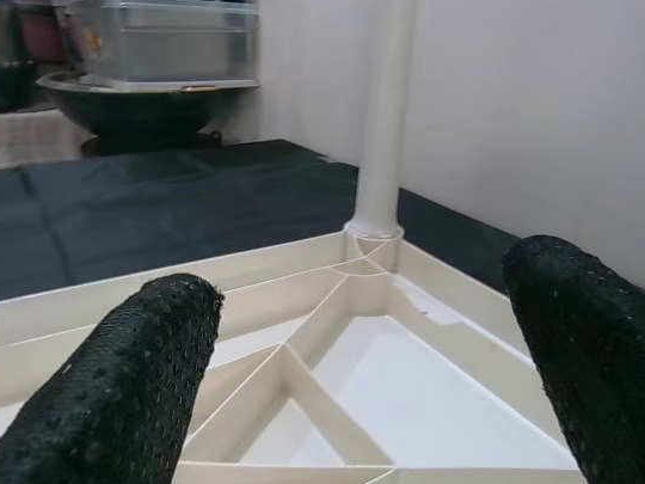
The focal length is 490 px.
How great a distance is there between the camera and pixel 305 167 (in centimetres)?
75.7

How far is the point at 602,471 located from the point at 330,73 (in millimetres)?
783

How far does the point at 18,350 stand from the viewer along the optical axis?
29.1 centimetres

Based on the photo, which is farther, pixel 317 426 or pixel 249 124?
pixel 249 124

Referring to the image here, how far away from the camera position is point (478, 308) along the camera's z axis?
1.174 feet

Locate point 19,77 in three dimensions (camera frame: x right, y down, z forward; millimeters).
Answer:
(-669, -365, 1079)

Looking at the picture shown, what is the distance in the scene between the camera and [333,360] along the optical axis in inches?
12.52

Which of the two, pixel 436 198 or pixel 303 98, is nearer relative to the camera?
pixel 436 198

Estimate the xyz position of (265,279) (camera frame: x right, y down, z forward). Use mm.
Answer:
(-46, 31, 398)

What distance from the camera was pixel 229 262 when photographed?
0.391 meters

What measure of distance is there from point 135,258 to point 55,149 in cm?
82.2

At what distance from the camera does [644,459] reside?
0.204ft

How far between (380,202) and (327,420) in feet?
0.717

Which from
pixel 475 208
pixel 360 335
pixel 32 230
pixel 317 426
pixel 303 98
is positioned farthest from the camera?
pixel 303 98

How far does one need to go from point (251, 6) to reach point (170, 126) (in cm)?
26.9

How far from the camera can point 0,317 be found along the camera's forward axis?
308 millimetres

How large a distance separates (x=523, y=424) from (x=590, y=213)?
31.3cm

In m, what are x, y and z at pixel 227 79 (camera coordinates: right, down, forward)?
(-0.183, -0.314, 0.936)

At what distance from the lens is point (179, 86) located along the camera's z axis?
34.18 inches

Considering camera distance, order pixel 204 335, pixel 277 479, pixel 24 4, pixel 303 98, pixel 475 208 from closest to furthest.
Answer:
1. pixel 204 335
2. pixel 277 479
3. pixel 475 208
4. pixel 303 98
5. pixel 24 4

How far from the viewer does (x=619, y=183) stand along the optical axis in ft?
1.537

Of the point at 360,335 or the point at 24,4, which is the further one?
the point at 24,4

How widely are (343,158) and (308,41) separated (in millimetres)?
209
